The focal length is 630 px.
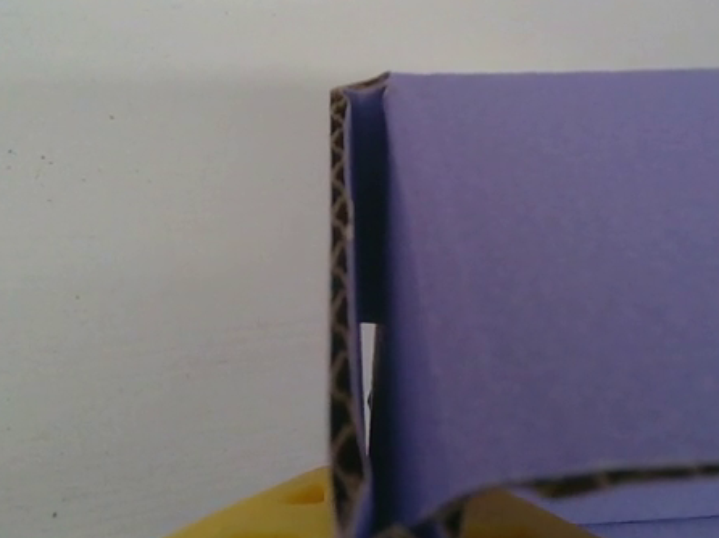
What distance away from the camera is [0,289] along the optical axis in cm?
18.2

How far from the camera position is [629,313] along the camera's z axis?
0.204ft

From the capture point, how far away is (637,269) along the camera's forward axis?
66 millimetres

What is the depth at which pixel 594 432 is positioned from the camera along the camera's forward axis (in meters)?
0.054

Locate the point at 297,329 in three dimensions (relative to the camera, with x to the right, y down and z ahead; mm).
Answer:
(-20, 20, 206)

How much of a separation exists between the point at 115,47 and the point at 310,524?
210 mm

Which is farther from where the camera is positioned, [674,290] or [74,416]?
[74,416]

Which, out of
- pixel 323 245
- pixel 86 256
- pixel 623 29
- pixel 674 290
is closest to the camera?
pixel 674 290

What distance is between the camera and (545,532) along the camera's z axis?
70mm

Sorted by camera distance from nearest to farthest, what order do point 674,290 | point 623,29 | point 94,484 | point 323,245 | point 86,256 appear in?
point 674,290, point 94,484, point 86,256, point 323,245, point 623,29

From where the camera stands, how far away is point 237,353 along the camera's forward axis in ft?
0.643

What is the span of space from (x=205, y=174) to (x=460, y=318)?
17.4 centimetres

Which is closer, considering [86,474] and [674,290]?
[674,290]

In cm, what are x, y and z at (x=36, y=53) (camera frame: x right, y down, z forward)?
(-11.4, -7.6, 21.9)

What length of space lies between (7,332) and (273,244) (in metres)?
0.085

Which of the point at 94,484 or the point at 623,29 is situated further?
the point at 623,29

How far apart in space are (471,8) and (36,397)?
0.830 feet

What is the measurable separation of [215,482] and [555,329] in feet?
0.467

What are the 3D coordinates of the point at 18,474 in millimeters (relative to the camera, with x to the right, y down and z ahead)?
(-89, 54, 163)

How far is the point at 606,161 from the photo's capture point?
0.077 metres

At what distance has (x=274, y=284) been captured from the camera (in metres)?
0.210

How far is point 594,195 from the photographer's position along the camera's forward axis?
7.3 cm

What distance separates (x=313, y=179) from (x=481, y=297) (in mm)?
176
